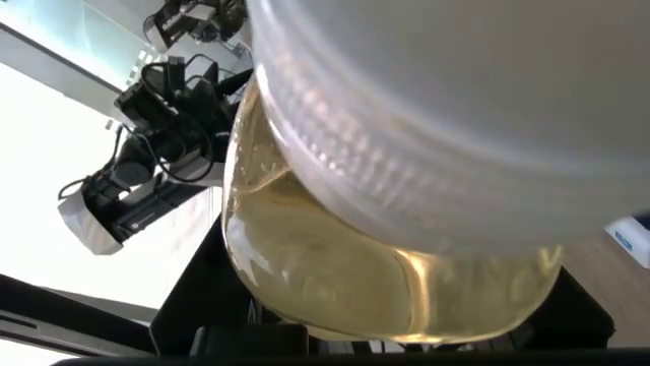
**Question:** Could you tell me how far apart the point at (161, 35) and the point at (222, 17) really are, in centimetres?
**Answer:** ~28.6 cm

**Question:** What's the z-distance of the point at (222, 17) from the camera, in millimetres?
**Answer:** ~1550 mm

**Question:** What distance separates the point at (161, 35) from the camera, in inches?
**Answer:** ~59.0 in

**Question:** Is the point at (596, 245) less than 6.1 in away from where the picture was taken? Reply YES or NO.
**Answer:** NO

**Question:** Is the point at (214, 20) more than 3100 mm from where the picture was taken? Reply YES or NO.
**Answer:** NO

